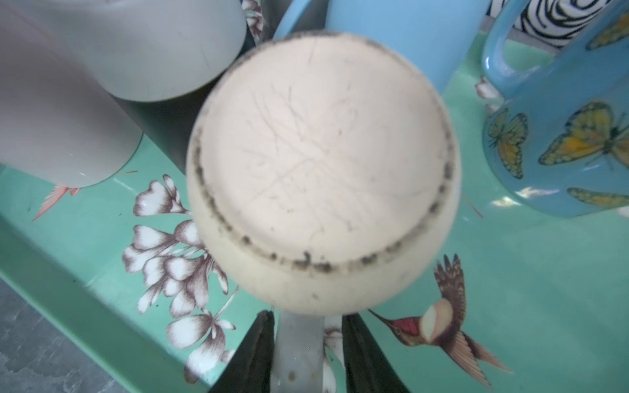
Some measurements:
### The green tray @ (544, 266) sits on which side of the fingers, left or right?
right

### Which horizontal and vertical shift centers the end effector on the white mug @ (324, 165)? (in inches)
right by 0.2, up by 2.7

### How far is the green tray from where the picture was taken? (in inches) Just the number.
5.3

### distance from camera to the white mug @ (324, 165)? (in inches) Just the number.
2.2

